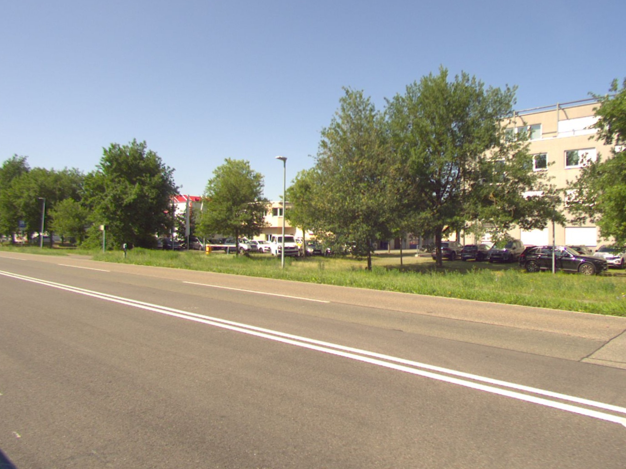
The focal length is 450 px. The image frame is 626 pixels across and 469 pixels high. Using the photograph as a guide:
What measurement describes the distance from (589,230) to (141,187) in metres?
41.4

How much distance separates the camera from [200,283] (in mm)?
14515

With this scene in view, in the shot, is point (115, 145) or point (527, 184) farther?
point (115, 145)

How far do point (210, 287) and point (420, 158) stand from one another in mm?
15538

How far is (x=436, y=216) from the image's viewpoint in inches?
1032

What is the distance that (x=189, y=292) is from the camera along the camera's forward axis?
11699mm

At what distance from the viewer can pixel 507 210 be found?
86.8 feet

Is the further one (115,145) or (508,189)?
(115,145)

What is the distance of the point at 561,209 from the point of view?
86.8 ft

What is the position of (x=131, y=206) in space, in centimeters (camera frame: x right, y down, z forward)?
(-1719, -266, 4442)

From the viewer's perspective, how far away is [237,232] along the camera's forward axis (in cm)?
3438

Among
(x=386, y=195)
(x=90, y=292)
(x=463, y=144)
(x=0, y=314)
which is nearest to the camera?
(x=0, y=314)

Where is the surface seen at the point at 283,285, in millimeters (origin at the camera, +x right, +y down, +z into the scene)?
(-875, 1526, 14083)

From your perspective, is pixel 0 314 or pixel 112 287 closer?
pixel 0 314

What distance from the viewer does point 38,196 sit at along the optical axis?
6132cm

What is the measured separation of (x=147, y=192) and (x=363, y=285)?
117 ft

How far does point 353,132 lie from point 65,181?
5102cm

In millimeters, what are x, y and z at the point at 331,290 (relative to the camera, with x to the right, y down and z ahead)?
(549, 1543, 13009)

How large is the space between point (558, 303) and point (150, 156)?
43237 mm

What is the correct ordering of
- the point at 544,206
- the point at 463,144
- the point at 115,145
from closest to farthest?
the point at 544,206 < the point at 463,144 < the point at 115,145

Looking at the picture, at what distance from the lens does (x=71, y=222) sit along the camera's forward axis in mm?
54179

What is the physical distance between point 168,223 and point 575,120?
39.3 m

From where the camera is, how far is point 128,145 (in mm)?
44917
